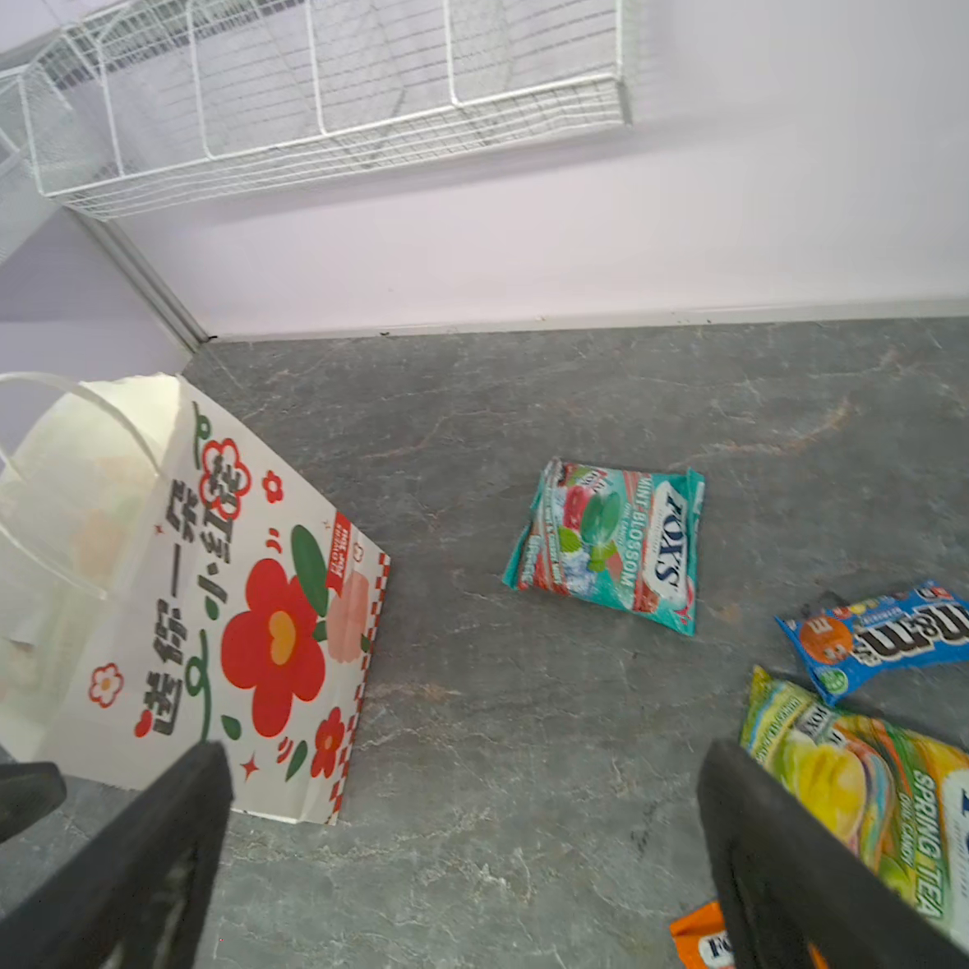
If the end effector travels 140 mm straight along where it's pointed, does it stop short of the teal packet @ (x=608, y=542)?
Answer: Yes
tcp to the paper bag @ (x=193, y=633) along the approach axis, how far
Answer in millimeters. Tell me briefly.
Answer: Looks like 175 mm.
Left or right of the gripper: the paper bag @ (x=193, y=633)? Tell me briefly.
Answer: From what I can see, left.
Lateral shift needed to align the end effector with the green-yellow packet @ (x=902, y=819)? Answer in millimeters. Tell me briefly.
Answer: Should be 244 mm right.
how far forward along the approach axis is the green-yellow packet @ (x=902, y=819) relative to the finger tips
Answer in millimeters. Tell me briefly.
Answer: The green-yellow packet @ (x=902, y=819): 122 mm.
if the hand moves 100 mm straight ahead, does it still fall short of the blue packet @ (x=894, y=639)
Answer: Yes
